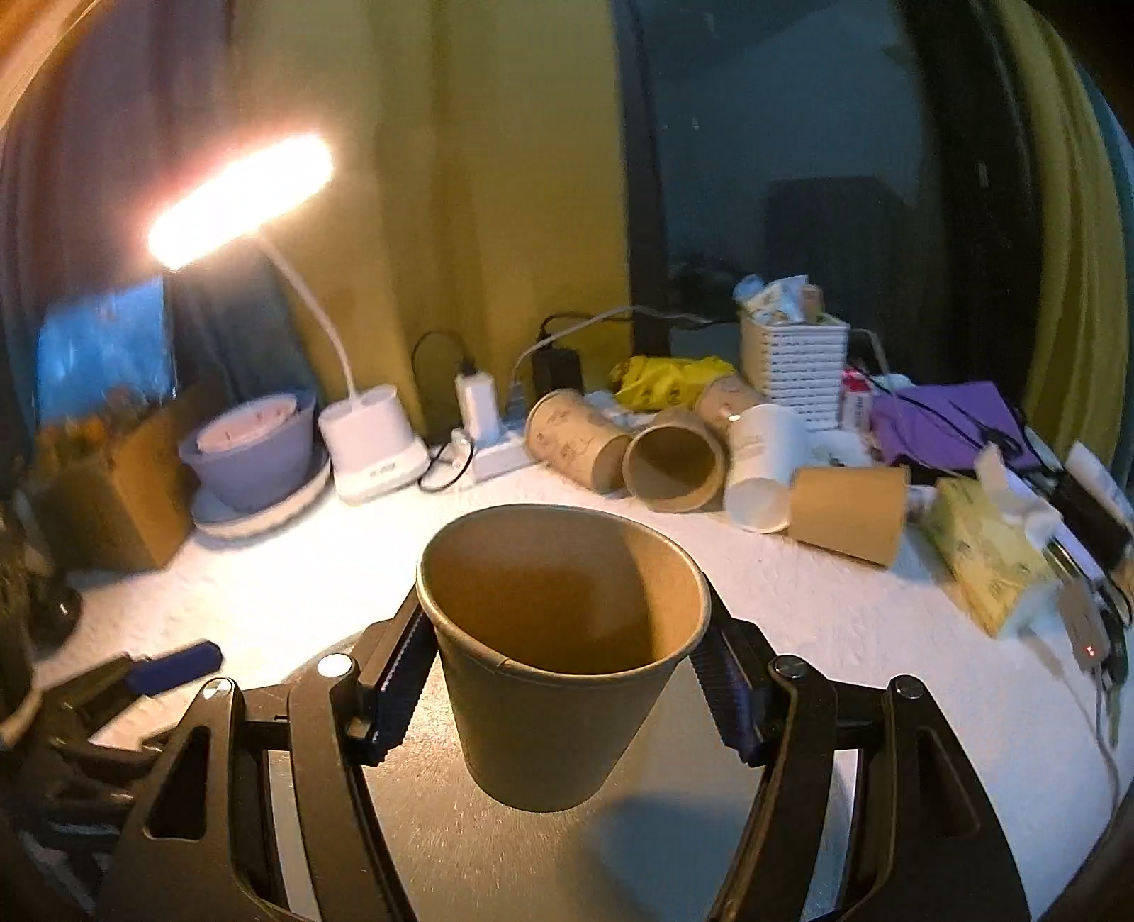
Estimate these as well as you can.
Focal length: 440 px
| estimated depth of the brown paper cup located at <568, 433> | 35.6 cm |
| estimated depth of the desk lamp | 41.7 cm |
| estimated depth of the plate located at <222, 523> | 32.5 cm |
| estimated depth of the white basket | 37.8 cm |
